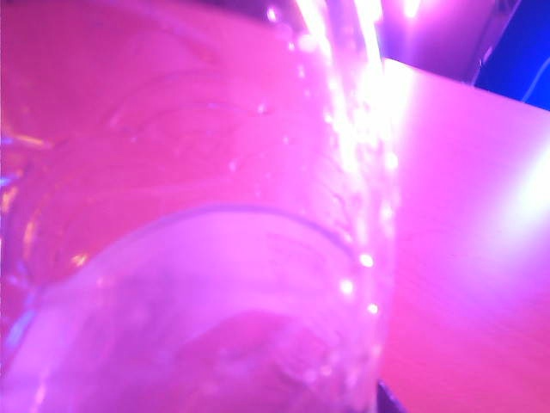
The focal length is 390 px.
**Question:** Can you tell how far the spot at pixel (398, 373) is from the camera?
**Answer:** 0.213 meters

**Question:** Tell me how much more distant the spot at pixel (510, 116) is than the spot at pixel (462, 135).
**Answer:** 0.079 meters

**Question:** Checking: how far is the spot at pixel (407, 52) from the spot at pixel (414, 99)?
**Answer:** 0.843 meters

**Question:** Need depth of the spot at pixel (487, 22) from the camera.
**Answer:** 1.135 meters

